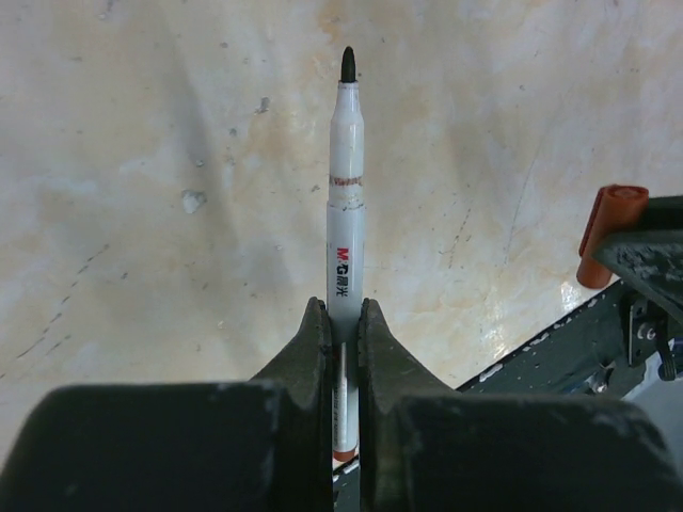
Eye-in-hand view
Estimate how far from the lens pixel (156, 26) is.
around 0.131 meters

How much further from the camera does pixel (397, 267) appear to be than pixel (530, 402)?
around 0.170 meters

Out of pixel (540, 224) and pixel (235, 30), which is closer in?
pixel (235, 30)

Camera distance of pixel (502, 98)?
around 0.200 meters

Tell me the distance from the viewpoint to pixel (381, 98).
around 0.172 meters

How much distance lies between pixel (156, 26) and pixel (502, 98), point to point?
around 0.152 meters

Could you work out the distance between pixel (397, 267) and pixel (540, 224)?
around 0.098 meters

